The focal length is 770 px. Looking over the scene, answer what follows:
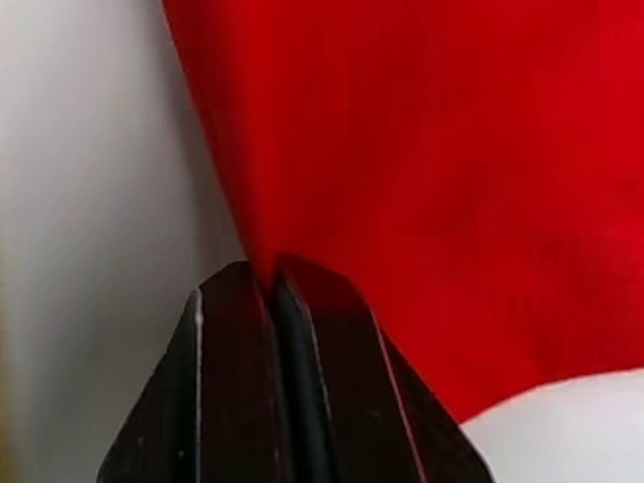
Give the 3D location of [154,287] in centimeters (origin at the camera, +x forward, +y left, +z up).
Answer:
(10.9, 2.4, -0.7)

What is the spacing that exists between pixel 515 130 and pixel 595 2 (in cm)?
2.6

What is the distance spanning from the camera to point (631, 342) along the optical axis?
0.375ft

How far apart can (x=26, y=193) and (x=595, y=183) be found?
0.264ft

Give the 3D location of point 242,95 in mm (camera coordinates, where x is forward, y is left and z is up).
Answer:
(106, 11, 20)

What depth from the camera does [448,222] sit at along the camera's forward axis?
10.7 centimetres

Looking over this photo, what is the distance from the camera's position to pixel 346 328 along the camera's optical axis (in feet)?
0.243

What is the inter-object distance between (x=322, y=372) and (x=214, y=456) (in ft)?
0.041

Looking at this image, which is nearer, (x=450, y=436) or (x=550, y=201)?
(x=450, y=436)

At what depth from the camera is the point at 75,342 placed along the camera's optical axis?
10.4 cm

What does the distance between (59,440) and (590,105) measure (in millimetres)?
88

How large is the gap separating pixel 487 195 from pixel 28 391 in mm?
68

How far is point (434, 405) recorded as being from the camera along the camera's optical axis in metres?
0.071

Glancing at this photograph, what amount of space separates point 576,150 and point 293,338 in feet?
0.190

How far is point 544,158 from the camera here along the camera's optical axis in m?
0.112

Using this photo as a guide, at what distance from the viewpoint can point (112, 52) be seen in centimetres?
11.2

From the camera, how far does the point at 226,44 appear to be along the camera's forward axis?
107 millimetres

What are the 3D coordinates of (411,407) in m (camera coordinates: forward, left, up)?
(0.069, -0.008, -0.014)

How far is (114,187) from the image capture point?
0.109m

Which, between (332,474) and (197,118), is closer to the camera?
(332,474)

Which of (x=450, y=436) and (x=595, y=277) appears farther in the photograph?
(x=595, y=277)
